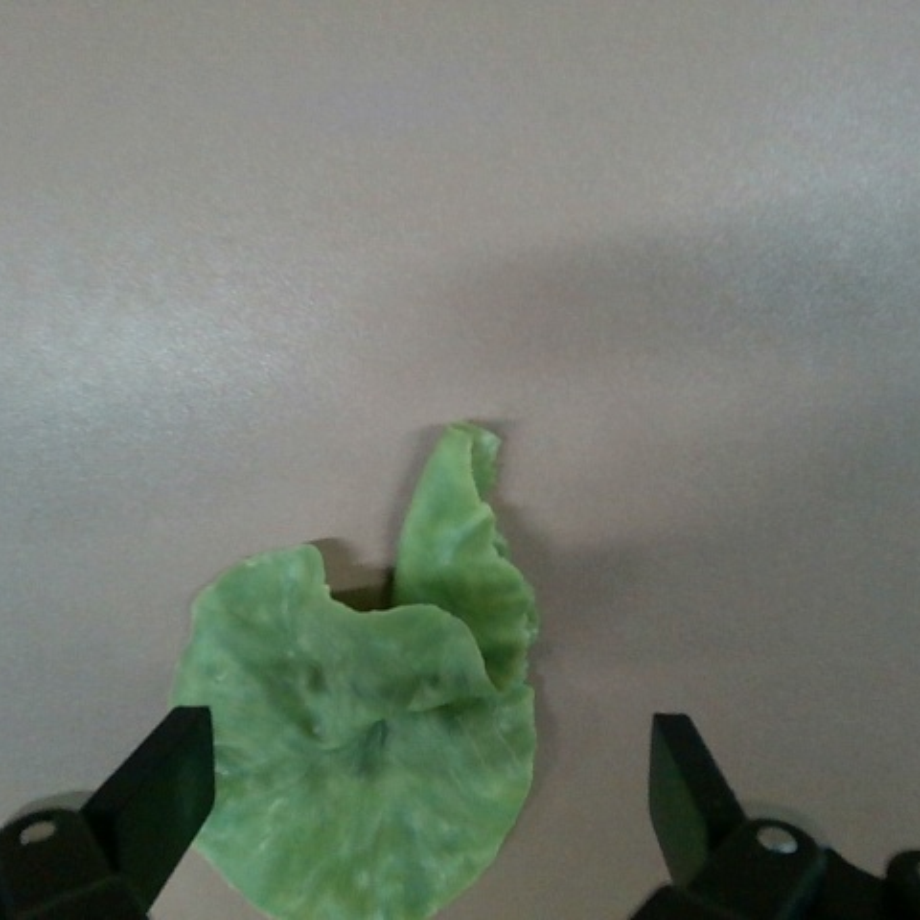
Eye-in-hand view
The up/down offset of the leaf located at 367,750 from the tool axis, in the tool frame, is 2.1 centimeters down.
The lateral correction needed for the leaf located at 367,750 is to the left.
